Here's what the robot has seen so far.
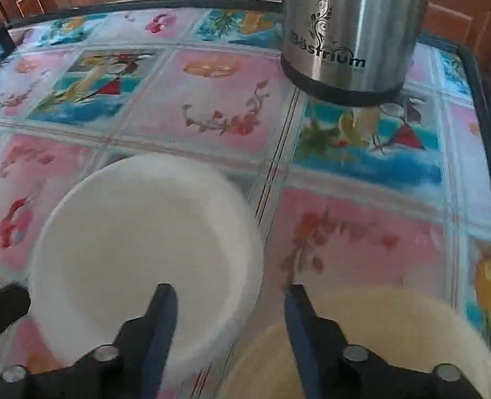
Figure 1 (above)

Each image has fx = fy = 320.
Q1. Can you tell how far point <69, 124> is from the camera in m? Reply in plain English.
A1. The depth is 0.278 m.

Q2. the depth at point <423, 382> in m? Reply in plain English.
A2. Close to 0.067 m.

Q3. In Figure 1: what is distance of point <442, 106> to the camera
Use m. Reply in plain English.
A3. Roughly 0.267 m.

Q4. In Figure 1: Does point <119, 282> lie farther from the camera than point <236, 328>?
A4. yes

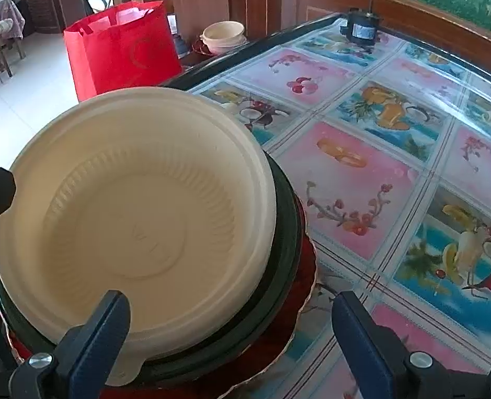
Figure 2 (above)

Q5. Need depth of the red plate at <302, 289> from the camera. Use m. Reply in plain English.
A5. I'd say 0.162 m.

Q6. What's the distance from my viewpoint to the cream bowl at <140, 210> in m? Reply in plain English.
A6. Looks like 0.183 m.

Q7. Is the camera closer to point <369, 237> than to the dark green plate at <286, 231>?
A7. no

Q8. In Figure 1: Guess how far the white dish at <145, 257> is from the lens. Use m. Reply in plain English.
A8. Roughly 0.186 m.

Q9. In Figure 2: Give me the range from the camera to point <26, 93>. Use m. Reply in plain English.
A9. That's 2.007 m.

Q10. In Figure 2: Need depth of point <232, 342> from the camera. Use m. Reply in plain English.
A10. I'd say 0.123 m.

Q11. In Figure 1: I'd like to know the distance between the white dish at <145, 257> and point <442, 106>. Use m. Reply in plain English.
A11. About 0.297 m.

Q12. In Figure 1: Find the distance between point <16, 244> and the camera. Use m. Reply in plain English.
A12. Somewhere near 0.211 m.

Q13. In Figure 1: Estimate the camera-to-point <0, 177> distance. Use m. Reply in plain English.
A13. Estimated at 0.250 m.

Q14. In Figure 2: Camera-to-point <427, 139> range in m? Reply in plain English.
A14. That's 0.332 m.

